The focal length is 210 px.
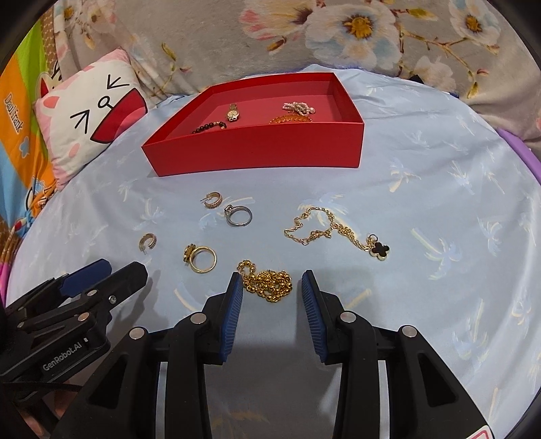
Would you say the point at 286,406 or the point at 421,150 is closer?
the point at 286,406

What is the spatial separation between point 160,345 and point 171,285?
0.08 meters

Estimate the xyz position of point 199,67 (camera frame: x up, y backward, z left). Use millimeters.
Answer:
(431, -418, 195)

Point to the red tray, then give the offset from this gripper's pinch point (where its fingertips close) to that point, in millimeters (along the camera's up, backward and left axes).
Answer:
(256,152), offset (109, -65, 16)

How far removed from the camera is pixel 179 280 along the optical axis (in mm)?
139

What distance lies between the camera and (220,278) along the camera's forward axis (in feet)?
0.45

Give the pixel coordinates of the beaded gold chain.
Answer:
[266, 282]

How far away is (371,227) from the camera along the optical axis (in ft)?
0.48

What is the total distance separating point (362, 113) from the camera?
26.9 centimetres

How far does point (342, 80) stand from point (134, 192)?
0.41m

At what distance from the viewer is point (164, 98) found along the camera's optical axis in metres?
0.51

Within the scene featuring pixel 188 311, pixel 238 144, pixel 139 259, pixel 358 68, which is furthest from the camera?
pixel 358 68

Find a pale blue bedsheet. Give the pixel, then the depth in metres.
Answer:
(422, 176), 0.172 metres

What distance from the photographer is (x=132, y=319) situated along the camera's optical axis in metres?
0.12

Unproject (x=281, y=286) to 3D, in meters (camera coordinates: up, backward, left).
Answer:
(-0.037, -0.128, -0.006)

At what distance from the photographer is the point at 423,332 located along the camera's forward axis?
0.09 metres

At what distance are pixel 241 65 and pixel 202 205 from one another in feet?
1.50

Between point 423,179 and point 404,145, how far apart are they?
0.235ft

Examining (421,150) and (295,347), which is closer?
(295,347)

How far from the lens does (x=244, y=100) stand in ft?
1.18

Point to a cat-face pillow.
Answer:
(91, 114)

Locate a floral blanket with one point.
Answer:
(338, 36)

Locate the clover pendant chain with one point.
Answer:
(334, 231)
